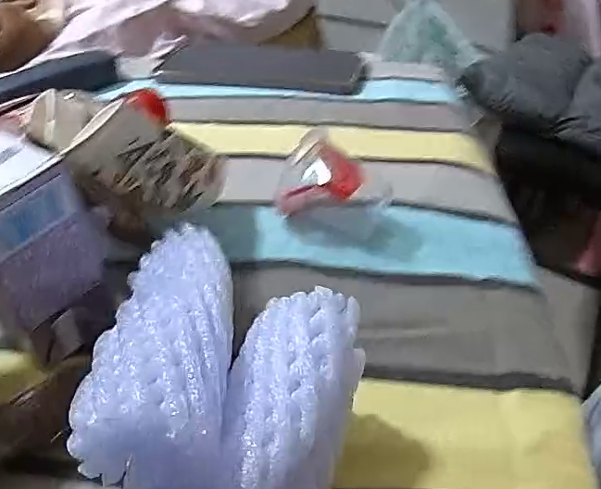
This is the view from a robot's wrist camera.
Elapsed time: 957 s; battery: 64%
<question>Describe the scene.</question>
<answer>A surface covered in a striped cloth holds several items, including a pale cup-like container lying on its side, a small clear and red item and a dark flat object. Two pale pieces with a bumpy, net-like texture fill the foreground. Crumpled fabric and other clutter surround the far side.</answer>
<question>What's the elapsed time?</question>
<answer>957 s</answer>
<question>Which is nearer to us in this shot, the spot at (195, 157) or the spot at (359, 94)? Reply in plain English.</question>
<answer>Looking at the spot at (195, 157) and the spot at (359, 94), the camera sits closer to the spot at (195, 157).</answer>
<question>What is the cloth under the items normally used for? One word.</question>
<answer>Covering</answer>
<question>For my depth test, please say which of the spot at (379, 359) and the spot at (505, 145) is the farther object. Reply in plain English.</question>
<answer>In terms of distance to the camera, between the spot at (379, 359) and the spot at (505, 145) the larger belongs to the spot at (505, 145).</answer>
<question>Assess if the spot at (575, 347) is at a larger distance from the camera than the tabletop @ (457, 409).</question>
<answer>Yes.</answer>
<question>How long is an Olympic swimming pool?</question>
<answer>An Olympic swimming pool is 50 metres long.</answer>
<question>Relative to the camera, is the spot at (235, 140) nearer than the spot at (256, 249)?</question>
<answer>No.</answer>
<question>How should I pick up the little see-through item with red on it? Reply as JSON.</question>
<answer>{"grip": "gentle pinch from the sides", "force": "light", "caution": "it may crush or slip"}</answer>
